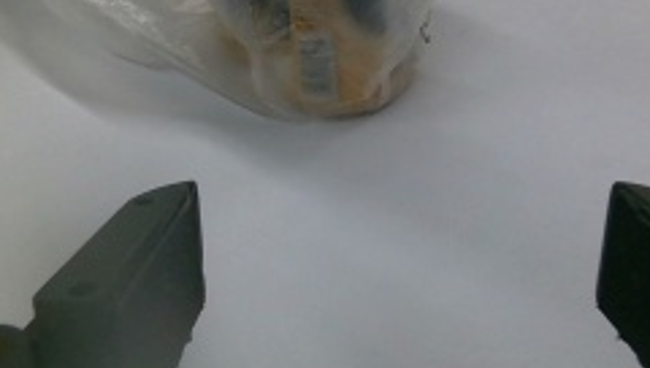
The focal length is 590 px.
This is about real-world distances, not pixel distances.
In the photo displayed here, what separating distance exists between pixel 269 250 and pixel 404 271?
0.165ft

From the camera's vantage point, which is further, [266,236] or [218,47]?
[218,47]

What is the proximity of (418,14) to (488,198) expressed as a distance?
0.083 m

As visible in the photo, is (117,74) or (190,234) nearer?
(190,234)

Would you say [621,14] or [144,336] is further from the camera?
[621,14]

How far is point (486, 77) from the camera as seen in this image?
0.278 meters

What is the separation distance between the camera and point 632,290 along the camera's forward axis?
9.2 cm

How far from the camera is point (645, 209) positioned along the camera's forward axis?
0.290 ft

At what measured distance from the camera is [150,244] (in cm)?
8.2

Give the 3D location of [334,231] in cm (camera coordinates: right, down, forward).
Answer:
(0.4, 1.8, 21.9)

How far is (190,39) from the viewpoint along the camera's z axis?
11.72 inches

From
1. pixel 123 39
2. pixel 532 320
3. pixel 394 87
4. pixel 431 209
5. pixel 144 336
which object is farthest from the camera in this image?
pixel 123 39

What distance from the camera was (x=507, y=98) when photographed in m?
0.263

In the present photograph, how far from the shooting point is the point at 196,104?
29.3cm

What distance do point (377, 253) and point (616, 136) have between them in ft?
0.370

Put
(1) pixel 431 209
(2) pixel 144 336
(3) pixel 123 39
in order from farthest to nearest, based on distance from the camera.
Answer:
(3) pixel 123 39, (1) pixel 431 209, (2) pixel 144 336

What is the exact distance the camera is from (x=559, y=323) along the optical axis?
0.178 metres

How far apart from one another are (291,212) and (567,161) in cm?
11.1

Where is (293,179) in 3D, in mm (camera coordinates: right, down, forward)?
(-12, -2, 243)

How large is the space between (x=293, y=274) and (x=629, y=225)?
0.431 ft

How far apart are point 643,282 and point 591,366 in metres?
0.091

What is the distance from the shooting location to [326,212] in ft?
0.742

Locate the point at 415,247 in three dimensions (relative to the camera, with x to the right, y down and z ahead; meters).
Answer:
(0.032, 0.022, 0.208)
